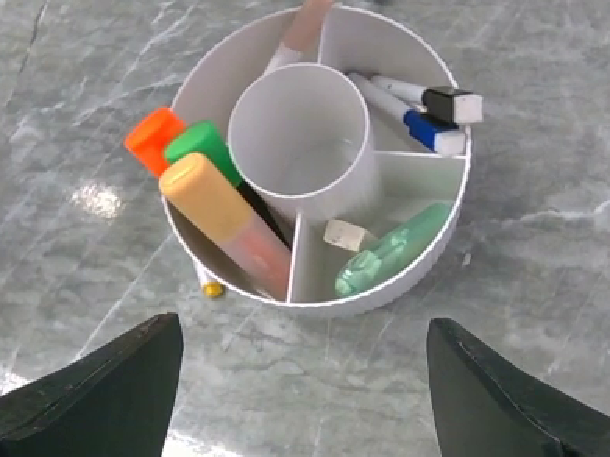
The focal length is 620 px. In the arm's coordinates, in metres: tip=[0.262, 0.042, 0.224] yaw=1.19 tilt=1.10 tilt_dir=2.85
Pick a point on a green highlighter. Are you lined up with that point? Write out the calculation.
Green highlighter: pixel (378, 264)
Going straight down, the gripper lands at: (385, 363)
Error right in the picture ≈ 0.006 m
Error up in the picture ≈ 0.042 m
Picture right, in the arm's axes = (cos(yaw), sin(yaw)) = (cos(1.19), sin(1.19)) = (0.372, 0.928)
Picture up, in the arm's axes = (-sin(yaw), cos(yaw)) = (-0.928, 0.372)
Move = error right × picture right + error up × picture up = 0.006 × (0.372, 0.928) + 0.042 × (-0.928, 0.372) = (-0.037, 0.021) m
New position = tip + move = (0.262, 0.042) + (-0.037, 0.021) = (0.225, 0.063) m
Distance to move = √((-0.037)² + 0.021²) = 0.043 m
Lined up (within 0.02 m)? 0.043 ≥ 0.02, so no
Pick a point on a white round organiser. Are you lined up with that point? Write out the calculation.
White round organiser: pixel (364, 42)
Going straight down, the gripper lands at: (385, 363)
Error right in the picture ≈ 0.001 m
Error up in the picture ≈ 0.157 m
Picture right, in the arm's axes = (cos(yaw), sin(yaw)) = (cos(1.19), sin(1.19)) = (0.372, 0.928)
Picture up, in the arm's axes = (-sin(yaw), cos(yaw)) = (-0.928, 0.372)
Move = error right × picture right + error up × picture up = 0.001 × (0.372, 0.928) + 0.157 × (-0.928, 0.372) = (-0.145, 0.059) m
New position = tip + move = (0.262, 0.042) + (-0.145, 0.059) = (0.117, 0.101) m
Distance to move = √((-0.145)² + 0.059²) = 0.157 m
Lined up (within 0.02 m)? 0.157 ≥ 0.02, so no
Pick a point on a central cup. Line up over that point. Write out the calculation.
Central cup: pixel (298, 128)
Going straight down, the gripper lands at: (385, 363)
Error right in the picture ≈ -0.036 m
Error up in the picture ≈ 0.119 m
Picture right, in the arm's axes = (cos(yaw), sin(yaw)) = (cos(1.19), sin(1.19)) = (0.372, 0.928)
Picture up, in the arm's axes = (-sin(yaw), cos(yaw)) = (-0.928, 0.372)
Move = error right × picture right + error up × picture up = -0.036 × (0.372, 0.928) + 0.119 × (-0.928, 0.372) = (-0.124, 0.011) m
New position = tip + move = (0.262, 0.042) + (-0.124, 0.011) = (0.138, 0.053) m
Distance to move = √((-0.124)² + 0.011²) = 0.124 m
Already lined up (within 0.02 m)? 0.124 ≥ 0.02, so no
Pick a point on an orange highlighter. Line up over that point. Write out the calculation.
Orange highlighter: pixel (194, 186)
Going straight down, the gripper lands at: (385, 363)
Error right in the picture ≈ -0.065 m
Error up in the picture ≈ 0.069 m
Picture right, in the arm's axes = (cos(yaw), sin(yaw)) = (cos(1.19), sin(1.19)) = (0.372, 0.928)
Picture up, in the arm's axes = (-sin(yaw), cos(yaw)) = (-0.928, 0.372)
Move = error right × picture right + error up × picture up = -0.065 × (0.372, 0.928) + 0.069 × (-0.928, 0.372) = (-0.088, -0.035) m
New position = tip + move = (0.262, 0.042) + (-0.088, -0.035) = (0.174, 0.007) m
Distance to move = √((-0.088)² + (-0.035)²) = 0.095 m
Already lined up (within 0.02 m)? 0.095 ≥ 0.02, so no
